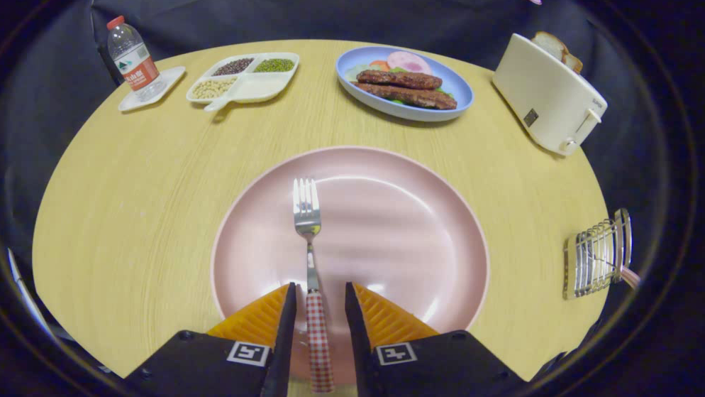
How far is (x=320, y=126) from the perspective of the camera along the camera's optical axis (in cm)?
24.1

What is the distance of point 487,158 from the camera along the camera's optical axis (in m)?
0.254

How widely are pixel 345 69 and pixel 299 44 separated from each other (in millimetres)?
207

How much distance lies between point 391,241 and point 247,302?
0.120 m

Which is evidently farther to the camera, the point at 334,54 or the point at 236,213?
the point at 334,54

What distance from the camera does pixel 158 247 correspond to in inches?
5.84

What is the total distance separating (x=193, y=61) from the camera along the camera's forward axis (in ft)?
1.045

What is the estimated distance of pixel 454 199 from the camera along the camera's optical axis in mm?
178

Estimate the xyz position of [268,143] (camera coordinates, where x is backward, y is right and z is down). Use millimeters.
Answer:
(-220, -87, -66)

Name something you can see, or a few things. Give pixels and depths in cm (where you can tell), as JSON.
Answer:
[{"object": "wire cutlery holder", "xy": [598, 255]}, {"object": "water bottle", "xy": [132, 60]}, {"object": "toaster", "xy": [547, 94]}, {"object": "fork", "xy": [309, 248], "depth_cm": 16.3}, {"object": "pink plate", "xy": [393, 226], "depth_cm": 18.3}]

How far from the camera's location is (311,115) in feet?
0.817

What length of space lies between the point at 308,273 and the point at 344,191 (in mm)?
84

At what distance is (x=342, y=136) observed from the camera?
237 mm

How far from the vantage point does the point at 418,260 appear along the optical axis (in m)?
0.170

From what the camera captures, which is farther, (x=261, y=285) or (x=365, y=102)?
(x=365, y=102)

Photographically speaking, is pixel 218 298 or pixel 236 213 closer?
pixel 218 298

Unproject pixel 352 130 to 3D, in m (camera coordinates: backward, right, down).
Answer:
(-0.244, 0.002, -0.086)

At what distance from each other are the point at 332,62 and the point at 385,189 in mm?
291
